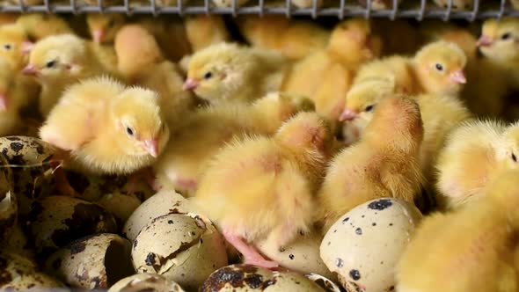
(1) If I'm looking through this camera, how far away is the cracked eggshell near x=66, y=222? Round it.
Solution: About 14 in
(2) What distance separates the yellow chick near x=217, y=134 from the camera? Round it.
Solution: About 16 in
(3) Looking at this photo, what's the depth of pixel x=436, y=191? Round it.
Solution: About 15 in
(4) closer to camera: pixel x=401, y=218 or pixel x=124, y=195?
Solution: Pixel x=401, y=218
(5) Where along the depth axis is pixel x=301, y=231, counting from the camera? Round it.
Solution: About 14 in
